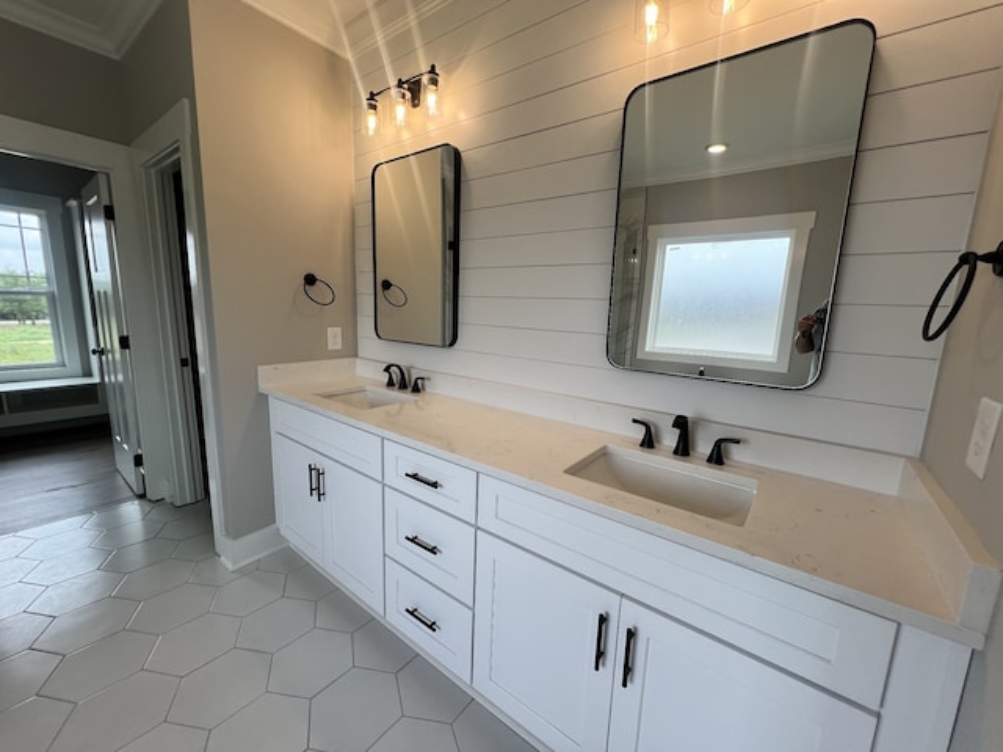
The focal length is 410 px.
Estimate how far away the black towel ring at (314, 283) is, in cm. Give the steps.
Endpoints: (302, 279), (335, 300)
Physical span ≈ 21.0 cm
Span in pixels = sqrt((335 - 302)^2 + (300 - 279)^2) = 39 px
Depth = focal length * physical span / span in pixels = 410 * 21.0 / 39 = 220.8 cm
